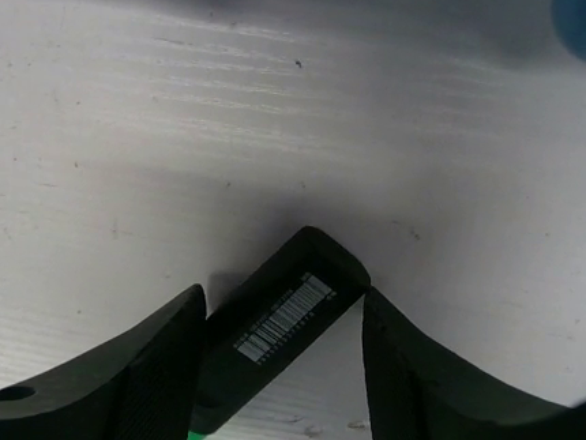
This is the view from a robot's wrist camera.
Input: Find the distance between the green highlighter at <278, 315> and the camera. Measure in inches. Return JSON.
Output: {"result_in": 5.3}
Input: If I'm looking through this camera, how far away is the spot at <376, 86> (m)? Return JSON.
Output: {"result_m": 0.120}
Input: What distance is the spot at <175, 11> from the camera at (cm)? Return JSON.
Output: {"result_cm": 11.9}
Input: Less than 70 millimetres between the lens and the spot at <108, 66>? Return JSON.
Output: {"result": false}
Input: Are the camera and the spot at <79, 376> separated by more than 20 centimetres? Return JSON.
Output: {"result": false}
